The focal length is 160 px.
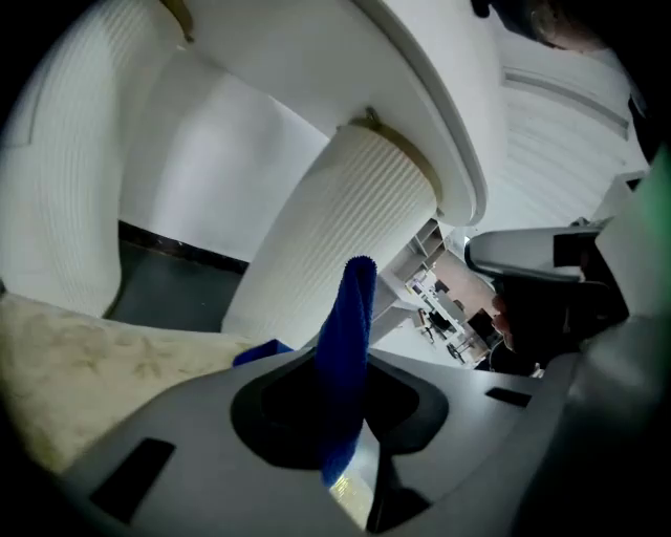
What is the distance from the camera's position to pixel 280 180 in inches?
22.40

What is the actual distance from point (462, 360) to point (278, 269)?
490.5 centimetres

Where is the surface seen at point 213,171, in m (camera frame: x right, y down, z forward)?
(-0.432, -0.351, 0.429)

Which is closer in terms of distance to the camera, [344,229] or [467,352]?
[344,229]

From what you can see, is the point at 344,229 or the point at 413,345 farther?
the point at 413,345

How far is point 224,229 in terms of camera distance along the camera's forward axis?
1.930ft

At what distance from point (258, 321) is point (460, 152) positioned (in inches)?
20.15

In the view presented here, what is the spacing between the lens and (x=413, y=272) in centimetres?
135.9

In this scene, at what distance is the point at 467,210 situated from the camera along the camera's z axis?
0.756 feet

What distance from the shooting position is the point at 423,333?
323.7cm

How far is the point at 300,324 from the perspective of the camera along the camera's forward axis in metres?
0.37

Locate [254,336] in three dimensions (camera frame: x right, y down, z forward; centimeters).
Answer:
(-21.7, 17.9, 38.3)

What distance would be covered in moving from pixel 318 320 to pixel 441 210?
400 mm

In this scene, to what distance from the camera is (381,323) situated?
4.724 ft

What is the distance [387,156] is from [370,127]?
0.211 feet

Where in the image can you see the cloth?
(351, 336)

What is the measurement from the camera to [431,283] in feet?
12.02

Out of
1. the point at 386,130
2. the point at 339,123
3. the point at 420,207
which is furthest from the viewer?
the point at 339,123
